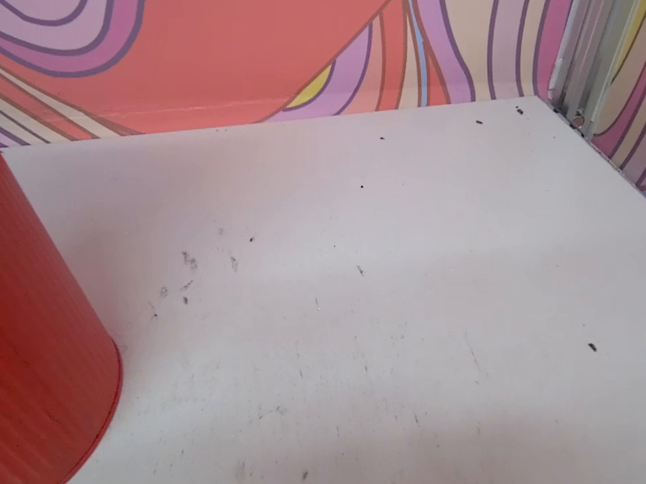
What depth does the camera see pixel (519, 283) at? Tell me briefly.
The camera is separated from pixel (519, 283) by 10 inches.
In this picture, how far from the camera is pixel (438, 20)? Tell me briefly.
Relative to the camera, pixel (438, 20) sits at a depth of 15 inches.
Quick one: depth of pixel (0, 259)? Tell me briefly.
The camera is separated from pixel (0, 259) by 6 inches.
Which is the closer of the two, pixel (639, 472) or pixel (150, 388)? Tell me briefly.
Out of pixel (639, 472) and pixel (150, 388), closest to the camera is pixel (639, 472).
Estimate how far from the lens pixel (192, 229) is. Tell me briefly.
From the lens, pixel (192, 229) is about 12 inches away.
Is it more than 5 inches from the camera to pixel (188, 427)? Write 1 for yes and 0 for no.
1
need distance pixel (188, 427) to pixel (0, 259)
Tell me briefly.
The distance separating pixel (188, 427) and pixel (0, 259) is roughly 4 inches.
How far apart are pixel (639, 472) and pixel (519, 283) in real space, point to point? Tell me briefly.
The Euclidean distance from pixel (639, 472) to pixel (519, 283) measures 4 inches.
